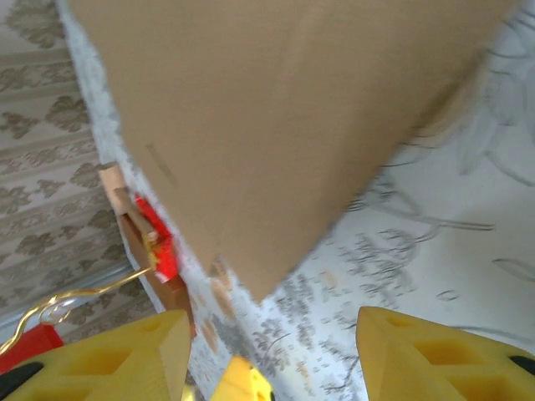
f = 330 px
Question: How close are the fingertips to the red packet at (160,246), distance-wise?
Answer: 282 millimetres

